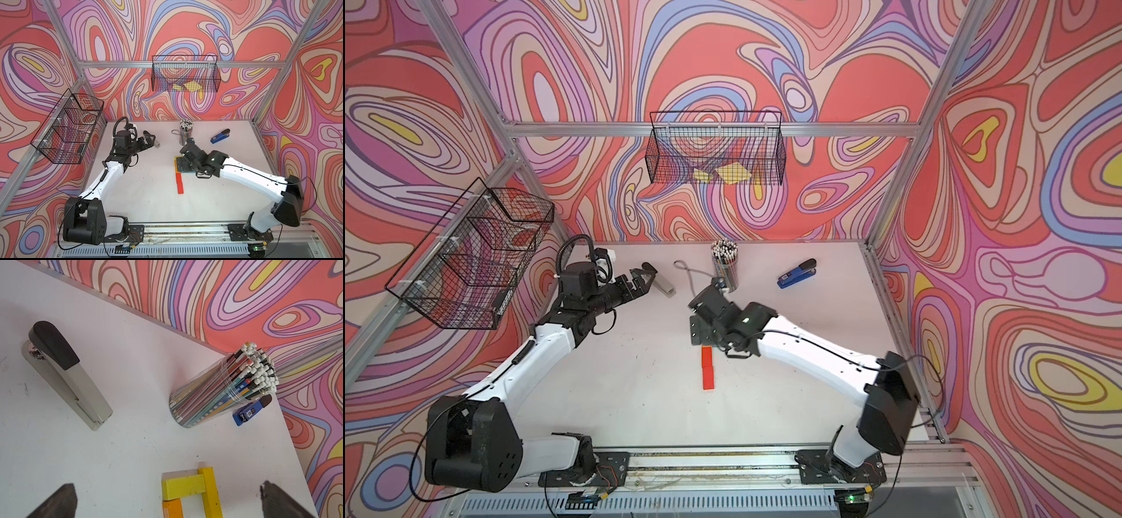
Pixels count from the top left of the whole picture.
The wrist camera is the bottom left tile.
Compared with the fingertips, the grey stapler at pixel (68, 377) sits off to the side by 127 millimetres left.
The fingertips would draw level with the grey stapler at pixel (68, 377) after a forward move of 164 millimetres.
